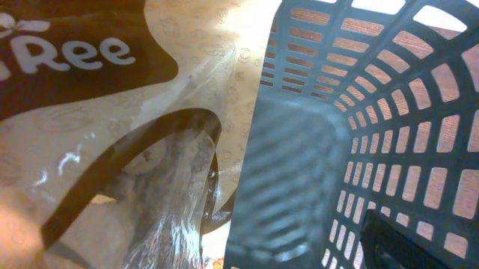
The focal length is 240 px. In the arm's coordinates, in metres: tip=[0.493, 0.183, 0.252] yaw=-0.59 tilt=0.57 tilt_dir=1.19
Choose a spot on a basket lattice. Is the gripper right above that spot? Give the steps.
Basket lattice: pixel (389, 113)
Spot straight below the gripper: (261, 182)
Offset right in the picture ≈ 0.118 m
Offset up in the picture ≈ 0.068 m
Picture right, in the arm's axes = (cos(yaw), sin(yaw)) = (cos(-0.59), sin(-0.59)) = (0.831, -0.556)
Picture up, in the arm's axes = (-sin(yaw), cos(yaw)) = (0.556, 0.831)
Move = offset right · picture right + offset up · picture up = 0.118 · (0.831, -0.556) + 0.068 · (0.556, 0.831) = (0.136, -0.009) m
New position = tip + move = (0.493, 0.183) + (0.136, -0.009) = (0.629, 0.174) m
Length of the move = √(0.136² + (-0.009)²) = 0.136 m
Lined up (within 0.02 m)? 0.136 ≥ 0.02, so no
